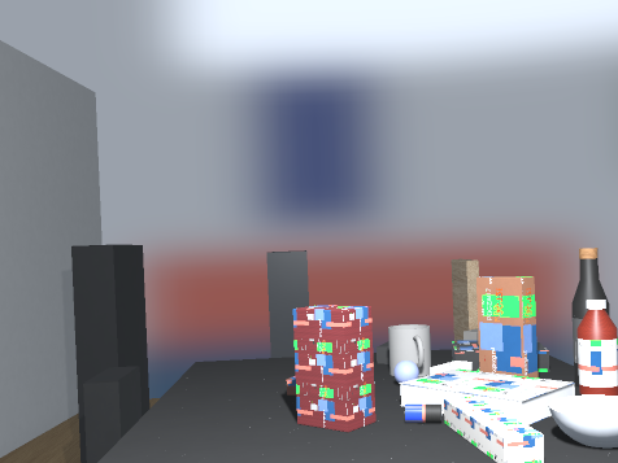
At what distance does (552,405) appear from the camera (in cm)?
85.9

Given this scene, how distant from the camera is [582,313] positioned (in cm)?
113.0

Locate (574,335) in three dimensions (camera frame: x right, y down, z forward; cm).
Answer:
(44.6, 17.5, 114.7)

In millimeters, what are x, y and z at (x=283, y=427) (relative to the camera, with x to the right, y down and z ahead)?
(-35, 277, 981)

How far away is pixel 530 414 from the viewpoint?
92.9cm

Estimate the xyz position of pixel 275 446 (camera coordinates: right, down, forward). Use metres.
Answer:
(-0.041, 0.275, 0.887)

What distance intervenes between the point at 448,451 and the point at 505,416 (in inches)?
3.29

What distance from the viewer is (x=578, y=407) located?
0.884m

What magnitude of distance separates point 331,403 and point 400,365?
292mm

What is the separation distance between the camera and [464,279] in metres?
2.744

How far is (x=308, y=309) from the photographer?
979mm

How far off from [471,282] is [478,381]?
5.519 ft

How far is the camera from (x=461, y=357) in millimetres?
1303

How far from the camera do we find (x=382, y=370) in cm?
138.7

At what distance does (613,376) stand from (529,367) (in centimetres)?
13.5

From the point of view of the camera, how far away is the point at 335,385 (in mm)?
947
